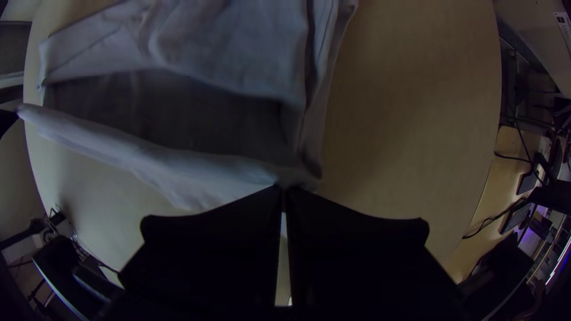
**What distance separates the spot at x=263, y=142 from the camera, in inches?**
6.8

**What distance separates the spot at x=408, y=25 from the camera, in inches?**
6.6

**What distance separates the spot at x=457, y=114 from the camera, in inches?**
7.4

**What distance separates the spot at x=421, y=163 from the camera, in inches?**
8.0

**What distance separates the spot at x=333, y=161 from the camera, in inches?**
8.0

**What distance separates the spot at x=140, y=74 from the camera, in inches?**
6.5

